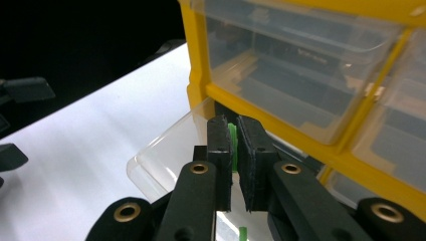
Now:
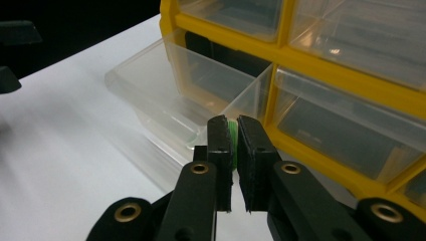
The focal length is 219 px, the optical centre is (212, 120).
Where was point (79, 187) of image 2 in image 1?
out of view
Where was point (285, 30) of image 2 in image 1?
[348, 139]
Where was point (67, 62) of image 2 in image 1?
[83, 101]
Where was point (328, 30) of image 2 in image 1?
[410, 155]
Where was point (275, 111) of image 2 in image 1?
hidden
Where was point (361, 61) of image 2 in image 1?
out of view
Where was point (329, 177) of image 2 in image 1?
out of view
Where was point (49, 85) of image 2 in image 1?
[63, 129]
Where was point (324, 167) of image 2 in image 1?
out of view
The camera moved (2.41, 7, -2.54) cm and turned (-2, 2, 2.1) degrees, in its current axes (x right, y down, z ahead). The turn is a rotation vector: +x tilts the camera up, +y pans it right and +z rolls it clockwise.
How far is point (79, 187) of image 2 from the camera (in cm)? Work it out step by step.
Match in image 1: out of view, so can't triangulate
Depth ≈ 23.7 cm
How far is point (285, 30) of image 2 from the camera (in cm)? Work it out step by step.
Match in image 1: (348, 139)
Lens distortion: small
Corrected for the turn = (348, 139) rotated by (2, -2, -2.1) degrees = (338, 126)
Shift in y = 126 - 30 = 96 px
Pixels from centre = 126 - 120 = 6 px
Depth = (focal length * move down - pixels from centre * move ahead) / shift = (219 * 7 - 6 * (-2.54)) / 96 = (1533 - (-15.24)) / 96 = 1548.24 / 96 = 16.1 cm
